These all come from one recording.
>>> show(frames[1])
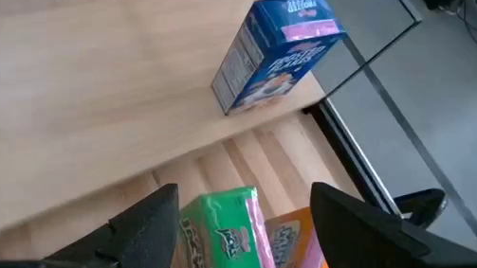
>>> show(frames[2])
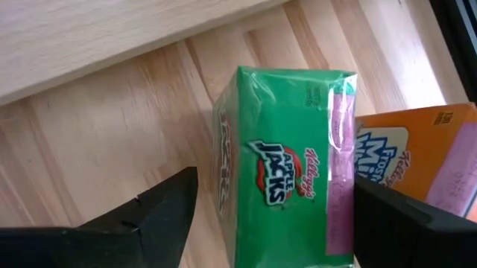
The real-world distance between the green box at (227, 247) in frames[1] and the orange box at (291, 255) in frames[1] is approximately 61 mm.
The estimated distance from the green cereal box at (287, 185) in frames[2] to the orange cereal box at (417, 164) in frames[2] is 61 mm.
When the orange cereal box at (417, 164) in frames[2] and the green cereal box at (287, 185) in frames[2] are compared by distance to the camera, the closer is the green cereal box.
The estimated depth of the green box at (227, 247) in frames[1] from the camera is 197 mm.
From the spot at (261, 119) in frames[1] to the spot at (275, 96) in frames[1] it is 31 mm.
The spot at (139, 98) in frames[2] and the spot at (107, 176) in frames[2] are 64 mm apart.
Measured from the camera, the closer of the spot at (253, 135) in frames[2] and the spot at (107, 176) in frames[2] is the spot at (253, 135) in frames[2].
